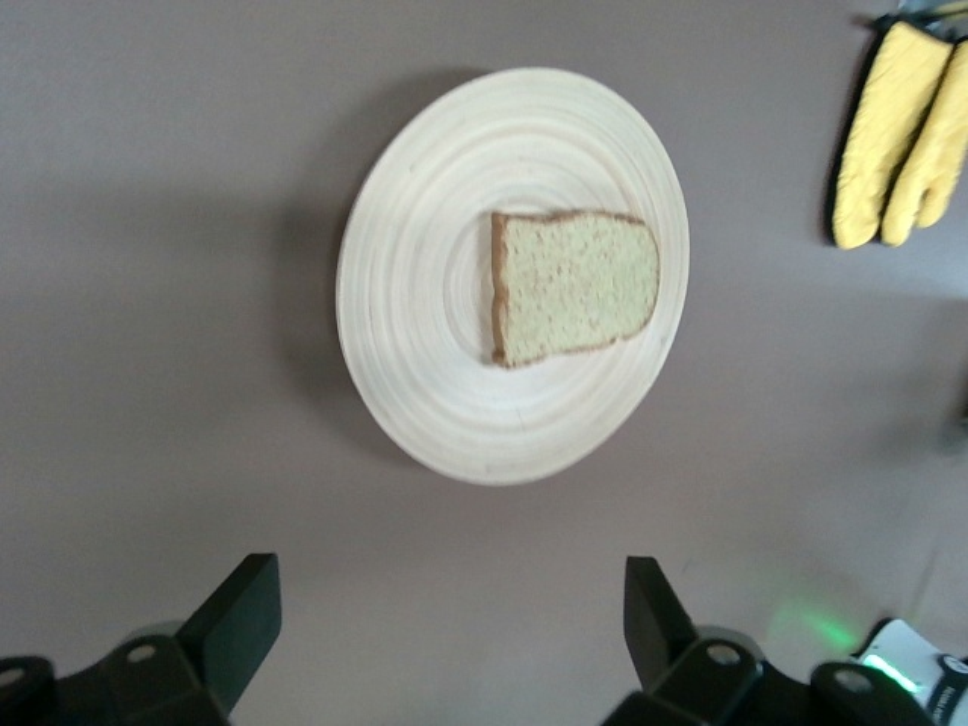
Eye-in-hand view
The straight-line distance between the gripper tips and the plate @ (437, 303) is 11.4 in.
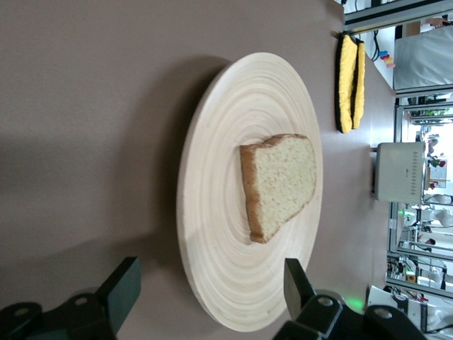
The straight-line distance between the gripper tips and the plate @ (205, 212) is 3.6 in.
